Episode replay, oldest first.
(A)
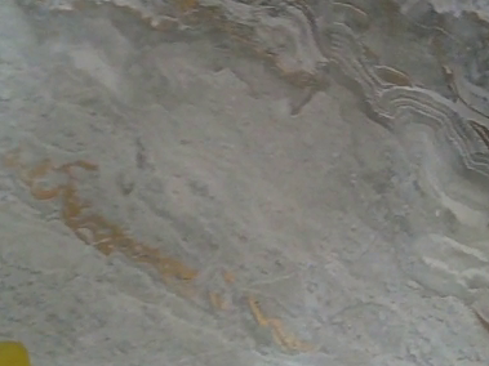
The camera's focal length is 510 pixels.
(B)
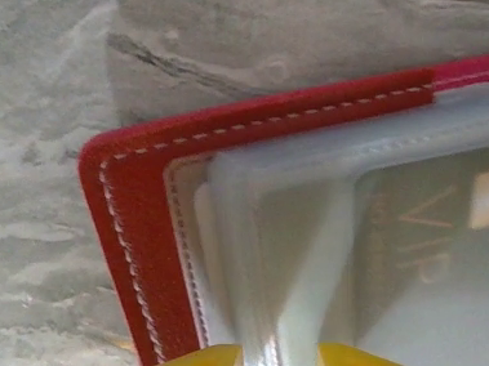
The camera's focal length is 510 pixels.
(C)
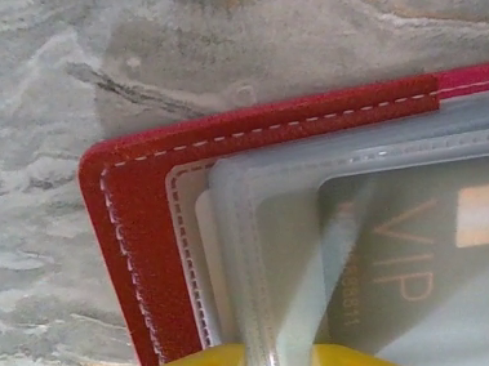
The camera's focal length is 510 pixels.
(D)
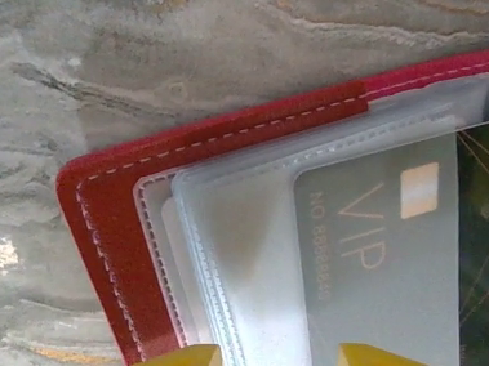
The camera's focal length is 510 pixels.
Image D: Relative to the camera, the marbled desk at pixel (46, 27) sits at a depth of 79 millimetres.
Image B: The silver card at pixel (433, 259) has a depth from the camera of 87 millimetres.
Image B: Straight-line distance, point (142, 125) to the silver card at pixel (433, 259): 55 millimetres.
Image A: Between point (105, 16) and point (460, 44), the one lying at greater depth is point (460, 44).
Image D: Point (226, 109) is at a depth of 93 millimetres.
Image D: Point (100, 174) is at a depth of 90 millimetres.
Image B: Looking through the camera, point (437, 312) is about 93 millimetres away.
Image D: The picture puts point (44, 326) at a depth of 102 millimetres.
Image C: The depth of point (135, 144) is 77 millimetres.
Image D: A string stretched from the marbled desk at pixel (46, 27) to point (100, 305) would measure 54 millimetres.
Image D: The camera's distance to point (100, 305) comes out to 103 millimetres.
